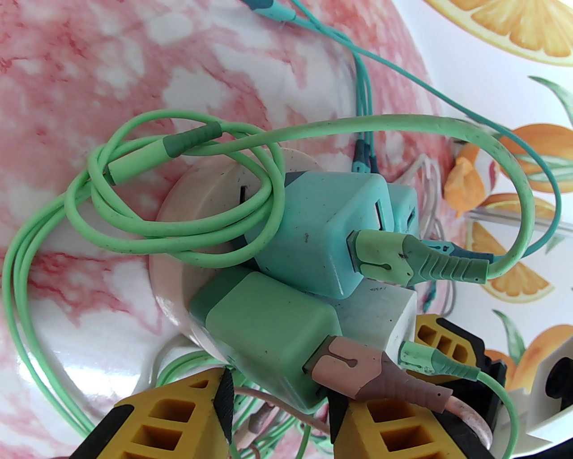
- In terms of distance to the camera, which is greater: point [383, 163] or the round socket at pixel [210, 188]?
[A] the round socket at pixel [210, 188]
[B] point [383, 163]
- [B] point [383, 163]
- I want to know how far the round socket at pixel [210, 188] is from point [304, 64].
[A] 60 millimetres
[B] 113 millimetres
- [B] 113 millimetres
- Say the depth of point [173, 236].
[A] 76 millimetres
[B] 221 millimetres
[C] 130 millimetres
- [A] 76 millimetres
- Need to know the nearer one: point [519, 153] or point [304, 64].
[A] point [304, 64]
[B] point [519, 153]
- [A] point [304, 64]
